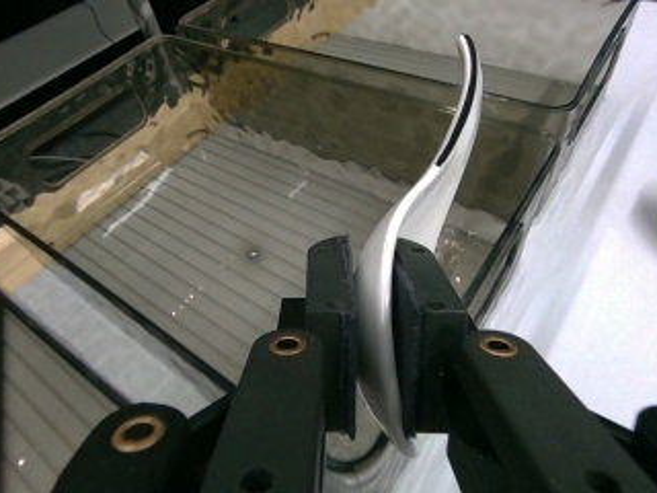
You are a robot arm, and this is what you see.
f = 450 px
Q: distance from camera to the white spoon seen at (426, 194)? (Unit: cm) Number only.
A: 12.3
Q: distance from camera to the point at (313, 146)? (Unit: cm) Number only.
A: 29.0
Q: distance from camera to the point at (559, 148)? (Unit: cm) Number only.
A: 17.3
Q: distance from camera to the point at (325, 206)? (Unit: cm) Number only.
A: 27.5
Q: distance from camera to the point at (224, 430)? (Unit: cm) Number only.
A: 5.5
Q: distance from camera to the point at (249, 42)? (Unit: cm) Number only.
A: 26.6
